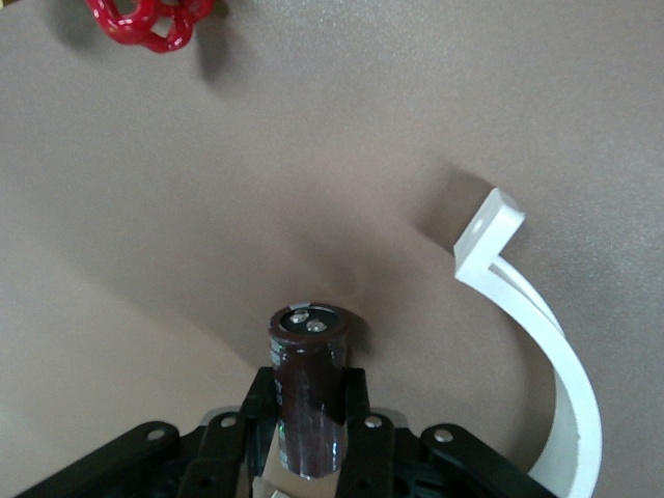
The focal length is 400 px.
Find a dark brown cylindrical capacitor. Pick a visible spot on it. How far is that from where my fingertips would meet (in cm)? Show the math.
Where the fingertips would meet: at (310, 405), depth ≈ 16.4 cm
Dark brown cylindrical capacitor: at (310, 384), depth ≈ 13.8 cm
Ahead = object depth − fingertip depth = 13.8 − 16.4 = -2.6 cm
Right of the fingertips ≈ 0.2 cm
Down from the fingertips ≈ -1.7 cm
Distance = √(ahead² + right² + down²) = √((-2.6)² + 0.2² + (-1.7)²) = 3.1 cm
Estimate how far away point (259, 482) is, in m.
0.201
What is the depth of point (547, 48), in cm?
11.8
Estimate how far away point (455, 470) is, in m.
0.097
